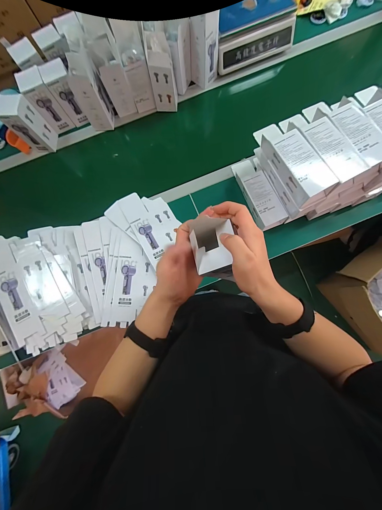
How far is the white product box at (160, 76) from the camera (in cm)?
67.0
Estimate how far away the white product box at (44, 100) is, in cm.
68.5
